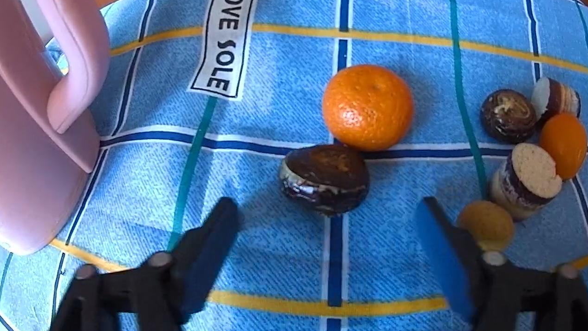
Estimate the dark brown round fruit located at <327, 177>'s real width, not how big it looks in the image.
0.038 meters

